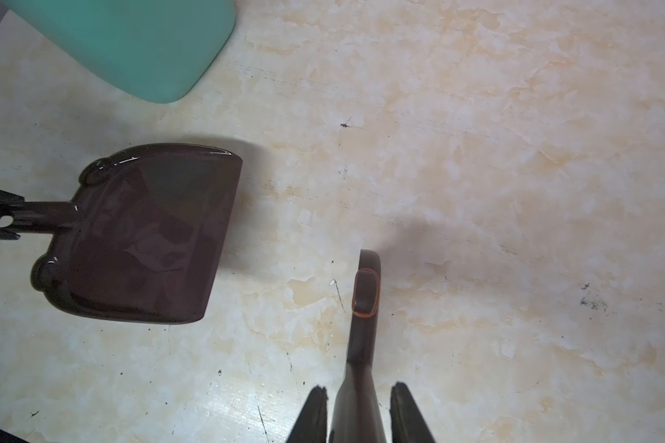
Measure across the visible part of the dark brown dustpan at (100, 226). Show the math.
True size: about 14.5 cm
Edge pixels: (95, 317), (105, 157)
Size in pixels = sqrt((105 - 95)^2 + (317 - 157)^2) = 160 px
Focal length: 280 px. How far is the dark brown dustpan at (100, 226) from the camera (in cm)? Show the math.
Depth = focal length * true size / size in pixels = 280 * 14.5 / 160 = 25.4 cm
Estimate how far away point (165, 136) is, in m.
0.357
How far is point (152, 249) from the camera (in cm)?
25.9
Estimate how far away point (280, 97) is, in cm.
36.1
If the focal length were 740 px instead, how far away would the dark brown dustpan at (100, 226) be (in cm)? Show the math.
Depth = focal length * true size / size in pixels = 740 * 14.5 / 160 = 67.1 cm
